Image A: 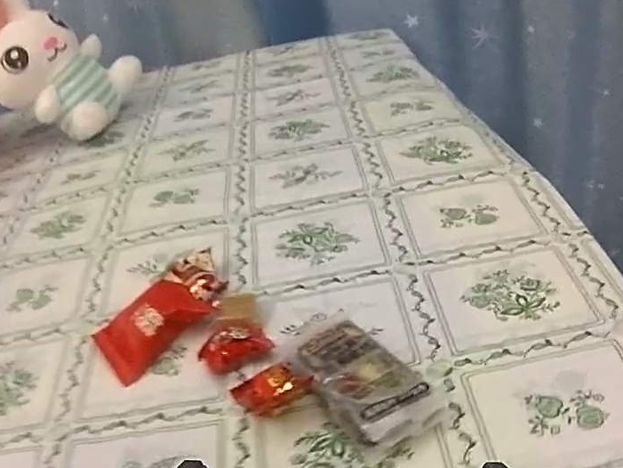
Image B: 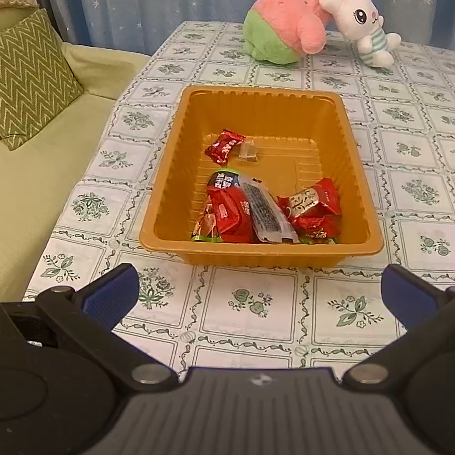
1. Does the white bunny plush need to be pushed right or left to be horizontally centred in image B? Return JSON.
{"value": "left"}
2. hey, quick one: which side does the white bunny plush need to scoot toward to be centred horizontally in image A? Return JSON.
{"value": "right"}
